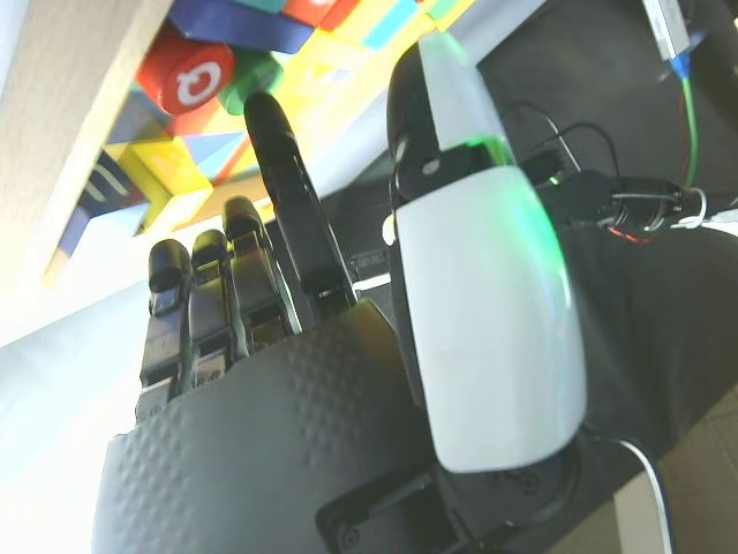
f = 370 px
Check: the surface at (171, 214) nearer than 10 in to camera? Yep
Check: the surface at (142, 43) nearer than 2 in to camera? Nope
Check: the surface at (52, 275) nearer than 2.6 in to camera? Nope
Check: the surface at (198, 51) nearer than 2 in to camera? Nope
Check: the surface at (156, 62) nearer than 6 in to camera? Yep
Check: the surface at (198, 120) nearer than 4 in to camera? Nope
